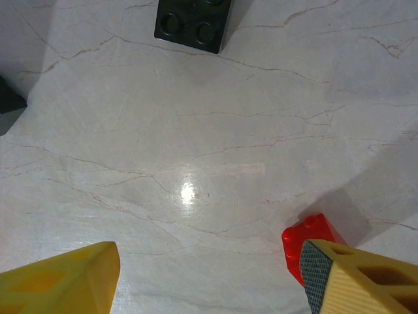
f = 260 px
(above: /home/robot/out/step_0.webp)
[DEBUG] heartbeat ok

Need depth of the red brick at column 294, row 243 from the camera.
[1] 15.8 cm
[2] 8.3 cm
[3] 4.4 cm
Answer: 1
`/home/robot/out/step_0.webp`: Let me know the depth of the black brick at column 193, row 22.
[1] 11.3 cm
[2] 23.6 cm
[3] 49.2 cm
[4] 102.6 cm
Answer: 1
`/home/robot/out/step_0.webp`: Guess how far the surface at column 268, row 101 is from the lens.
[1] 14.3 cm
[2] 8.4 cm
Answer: 1
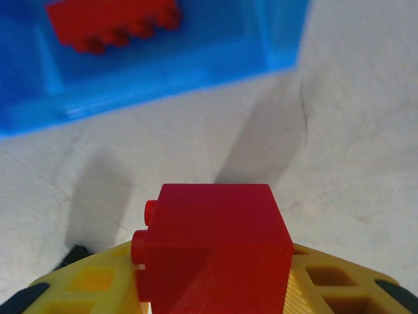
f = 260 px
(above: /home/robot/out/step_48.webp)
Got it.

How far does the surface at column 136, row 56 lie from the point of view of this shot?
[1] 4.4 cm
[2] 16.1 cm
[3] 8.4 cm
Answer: 2
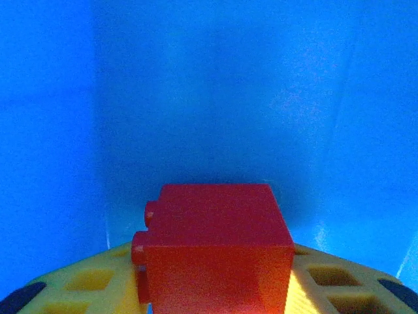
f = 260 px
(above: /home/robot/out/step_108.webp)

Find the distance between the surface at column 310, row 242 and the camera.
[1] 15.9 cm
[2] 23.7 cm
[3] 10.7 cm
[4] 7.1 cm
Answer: 3
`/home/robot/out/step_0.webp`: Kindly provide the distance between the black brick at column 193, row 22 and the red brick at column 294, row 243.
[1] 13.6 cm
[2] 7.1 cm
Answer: 1
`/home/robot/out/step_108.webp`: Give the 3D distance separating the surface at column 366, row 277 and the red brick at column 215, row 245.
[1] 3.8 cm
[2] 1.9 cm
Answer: 1
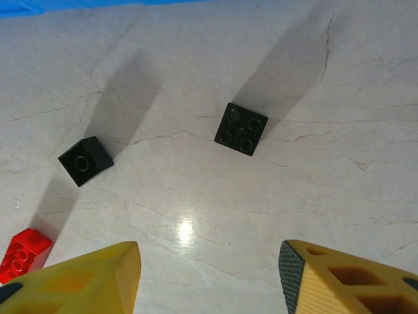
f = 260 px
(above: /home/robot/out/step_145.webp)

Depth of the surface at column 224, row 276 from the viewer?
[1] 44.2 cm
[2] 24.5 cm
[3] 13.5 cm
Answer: 2
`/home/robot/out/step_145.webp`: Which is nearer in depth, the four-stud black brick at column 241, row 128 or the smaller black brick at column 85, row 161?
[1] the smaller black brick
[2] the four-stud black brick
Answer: 2
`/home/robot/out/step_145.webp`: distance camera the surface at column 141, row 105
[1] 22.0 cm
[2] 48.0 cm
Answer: 1
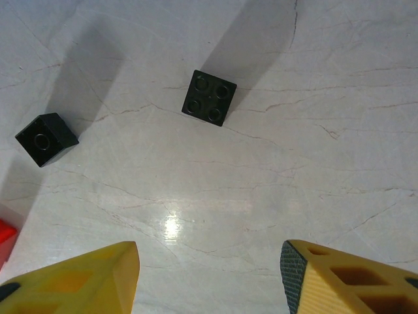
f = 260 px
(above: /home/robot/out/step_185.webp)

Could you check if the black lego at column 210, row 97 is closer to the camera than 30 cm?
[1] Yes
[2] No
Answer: 1
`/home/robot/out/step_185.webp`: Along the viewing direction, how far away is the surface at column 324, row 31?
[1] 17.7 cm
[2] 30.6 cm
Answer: 1
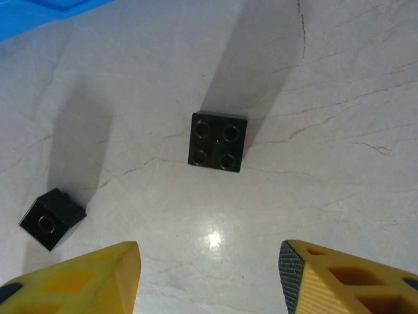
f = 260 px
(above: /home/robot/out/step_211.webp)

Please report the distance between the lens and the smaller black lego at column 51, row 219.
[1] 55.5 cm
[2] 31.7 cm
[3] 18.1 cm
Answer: 3
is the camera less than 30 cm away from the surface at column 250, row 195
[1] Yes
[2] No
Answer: 1
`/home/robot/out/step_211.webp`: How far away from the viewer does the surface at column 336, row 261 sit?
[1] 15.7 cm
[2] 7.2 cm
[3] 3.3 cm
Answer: 2
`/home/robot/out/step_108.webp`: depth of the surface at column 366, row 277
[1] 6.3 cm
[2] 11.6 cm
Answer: 1
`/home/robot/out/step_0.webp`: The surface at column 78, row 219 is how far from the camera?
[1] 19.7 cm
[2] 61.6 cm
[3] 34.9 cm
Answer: 1
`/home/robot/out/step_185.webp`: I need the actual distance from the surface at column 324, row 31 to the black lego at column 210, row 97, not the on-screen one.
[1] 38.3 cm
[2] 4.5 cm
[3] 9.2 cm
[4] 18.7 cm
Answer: 3
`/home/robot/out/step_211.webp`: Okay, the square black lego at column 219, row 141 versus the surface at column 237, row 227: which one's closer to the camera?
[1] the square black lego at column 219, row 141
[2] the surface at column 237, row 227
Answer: 1
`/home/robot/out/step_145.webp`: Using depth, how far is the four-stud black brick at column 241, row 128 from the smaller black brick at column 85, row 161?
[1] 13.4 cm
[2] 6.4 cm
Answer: 1
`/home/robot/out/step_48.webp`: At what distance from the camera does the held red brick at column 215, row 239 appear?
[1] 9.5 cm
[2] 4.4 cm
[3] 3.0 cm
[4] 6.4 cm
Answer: 4
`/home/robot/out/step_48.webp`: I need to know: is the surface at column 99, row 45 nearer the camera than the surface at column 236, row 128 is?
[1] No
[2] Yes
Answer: 2
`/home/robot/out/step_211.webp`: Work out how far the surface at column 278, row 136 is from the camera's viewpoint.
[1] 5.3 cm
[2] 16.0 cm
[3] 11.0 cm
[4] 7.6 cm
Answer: 2
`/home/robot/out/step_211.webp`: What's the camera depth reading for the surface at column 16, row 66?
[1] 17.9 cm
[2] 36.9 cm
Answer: 1
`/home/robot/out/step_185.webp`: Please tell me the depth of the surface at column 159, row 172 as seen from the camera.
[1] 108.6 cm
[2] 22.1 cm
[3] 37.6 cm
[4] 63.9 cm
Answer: 2
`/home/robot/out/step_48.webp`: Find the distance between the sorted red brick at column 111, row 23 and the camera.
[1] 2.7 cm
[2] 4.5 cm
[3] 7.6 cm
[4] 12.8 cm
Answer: 4
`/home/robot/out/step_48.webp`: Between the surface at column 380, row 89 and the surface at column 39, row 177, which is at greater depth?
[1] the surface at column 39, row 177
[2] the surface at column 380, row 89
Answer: 1
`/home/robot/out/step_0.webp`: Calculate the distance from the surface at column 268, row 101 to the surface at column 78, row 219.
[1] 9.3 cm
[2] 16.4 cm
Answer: 2
